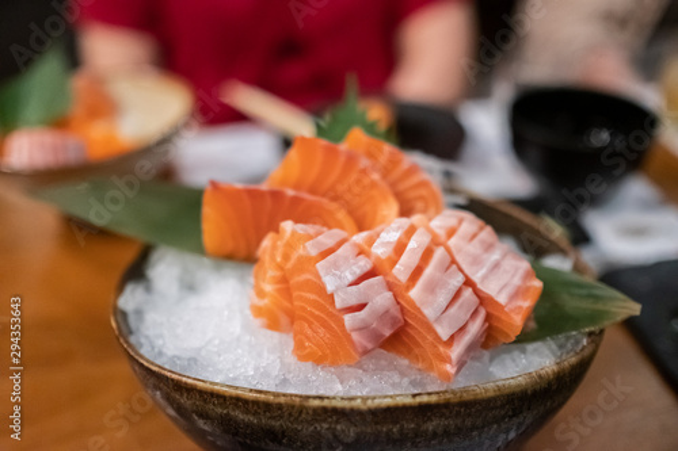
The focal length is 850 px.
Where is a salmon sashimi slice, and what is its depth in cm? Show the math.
Position in the image: (426, 298)
Endpoints: (391, 224), (459, 370)
Apparent size = √((459 - 391)² + (370 - 224)²) = 161 px
Real size ≈ 6.3 cm
Distance = focal length · real size / apparent size = 850 · 6.3 / 161 = 33.3 cm
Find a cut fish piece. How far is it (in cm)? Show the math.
Position in the image: (259, 217)
Endpoints: (202, 222), (345, 210)
Apparent size = √((345 - 202)² + (222 - 210)²) = 144 px
Real size ≈ 6.4 cm
Distance = focal length · real size / apparent size = 850 · 6.4 / 144 = 37.8 cm
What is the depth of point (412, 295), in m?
0.327
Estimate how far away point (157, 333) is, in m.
0.369
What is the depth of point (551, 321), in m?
0.357
